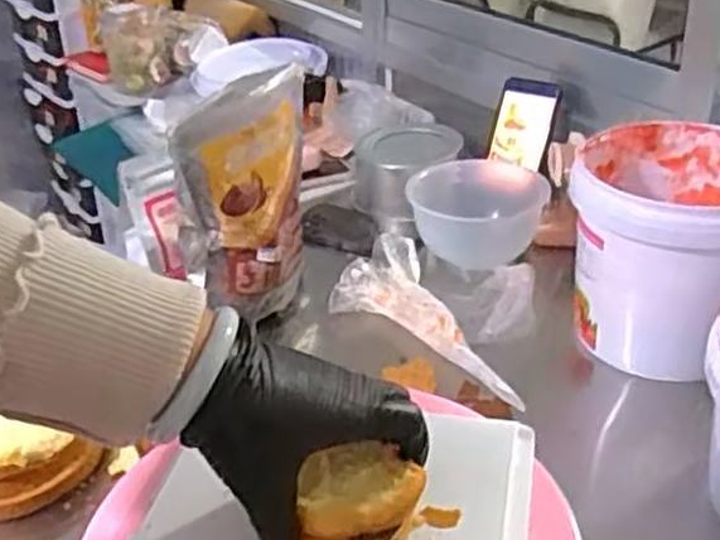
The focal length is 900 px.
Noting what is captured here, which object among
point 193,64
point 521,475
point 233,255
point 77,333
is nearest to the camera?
point 77,333

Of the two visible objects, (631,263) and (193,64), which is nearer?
(631,263)

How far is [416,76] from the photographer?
1317mm

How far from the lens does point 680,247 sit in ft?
2.441

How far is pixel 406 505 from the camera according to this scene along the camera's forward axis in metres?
0.497

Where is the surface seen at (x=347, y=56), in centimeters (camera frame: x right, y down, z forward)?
(-2.0, -34.5, 146.1)

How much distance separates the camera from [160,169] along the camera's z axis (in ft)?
2.887

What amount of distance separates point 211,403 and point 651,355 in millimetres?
493

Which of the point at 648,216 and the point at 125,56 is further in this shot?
the point at 125,56

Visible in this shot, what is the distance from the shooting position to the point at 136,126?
1.502m

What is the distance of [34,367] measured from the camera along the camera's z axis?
1.469ft

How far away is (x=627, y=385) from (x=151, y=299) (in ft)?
1.761

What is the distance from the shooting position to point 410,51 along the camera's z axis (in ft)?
4.280

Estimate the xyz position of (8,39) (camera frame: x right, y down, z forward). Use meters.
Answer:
(-0.708, -0.464, 1.853)

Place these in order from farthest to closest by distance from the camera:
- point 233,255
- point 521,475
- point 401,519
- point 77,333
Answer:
point 233,255 > point 521,475 > point 401,519 > point 77,333

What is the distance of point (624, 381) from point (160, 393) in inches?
20.77

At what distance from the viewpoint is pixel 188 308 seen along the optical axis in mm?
451

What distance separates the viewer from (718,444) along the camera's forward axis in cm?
66.5

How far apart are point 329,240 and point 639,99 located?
0.389 metres

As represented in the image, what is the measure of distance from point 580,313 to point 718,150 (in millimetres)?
208

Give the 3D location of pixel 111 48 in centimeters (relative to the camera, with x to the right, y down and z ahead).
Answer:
(-42.9, -38.3, 158.3)

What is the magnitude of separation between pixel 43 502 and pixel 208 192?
11.63 inches

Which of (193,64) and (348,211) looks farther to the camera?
(193,64)
